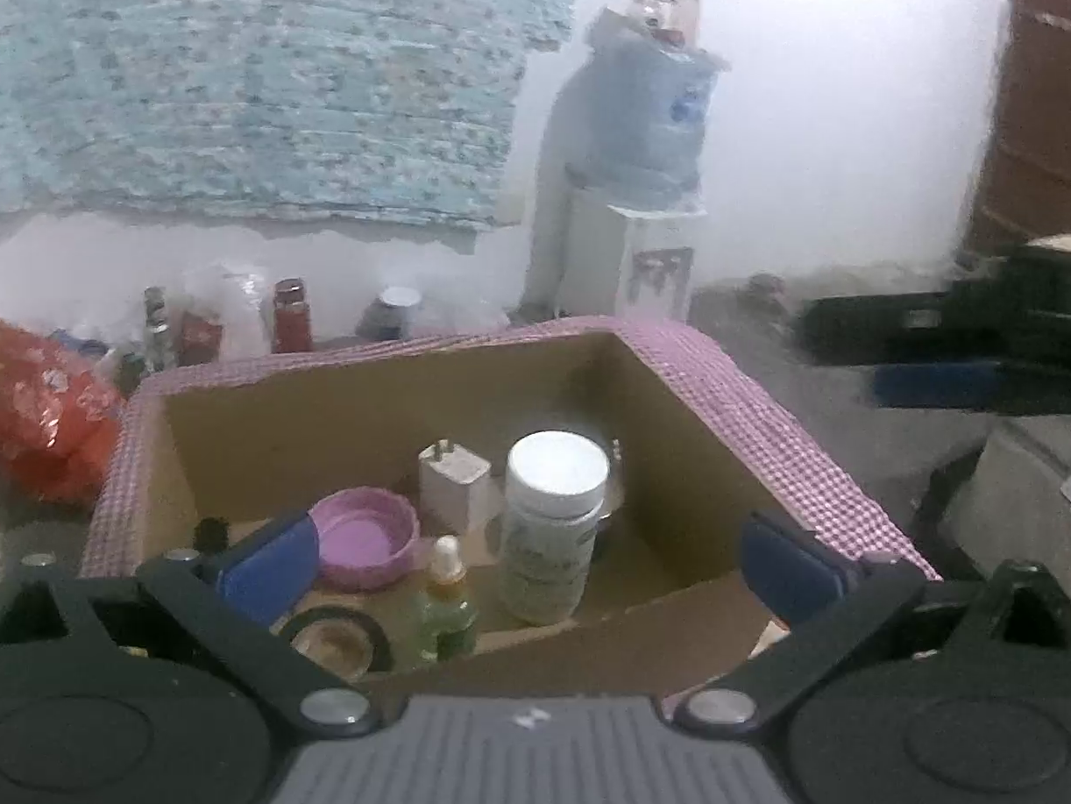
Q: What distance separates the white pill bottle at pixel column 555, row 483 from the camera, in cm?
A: 39.7 cm.
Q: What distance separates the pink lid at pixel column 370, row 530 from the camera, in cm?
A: 49.7 cm.
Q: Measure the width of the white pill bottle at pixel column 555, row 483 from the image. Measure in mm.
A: 62 mm.
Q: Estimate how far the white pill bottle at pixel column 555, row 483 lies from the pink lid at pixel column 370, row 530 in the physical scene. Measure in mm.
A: 182 mm.
